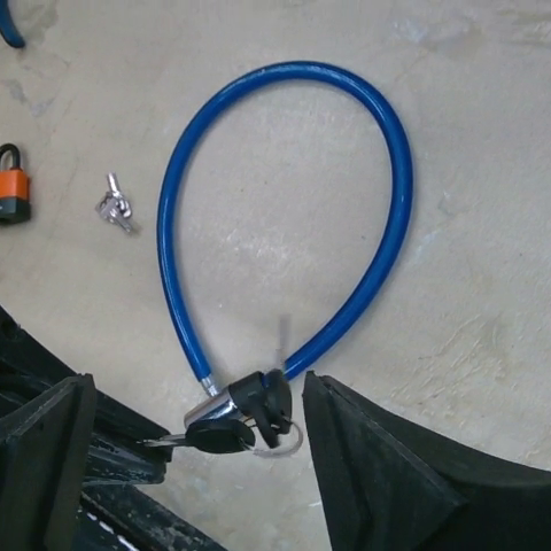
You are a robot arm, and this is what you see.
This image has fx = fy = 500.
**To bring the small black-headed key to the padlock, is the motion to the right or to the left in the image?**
left

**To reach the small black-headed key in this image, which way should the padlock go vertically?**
down

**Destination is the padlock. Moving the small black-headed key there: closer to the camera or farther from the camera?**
farther

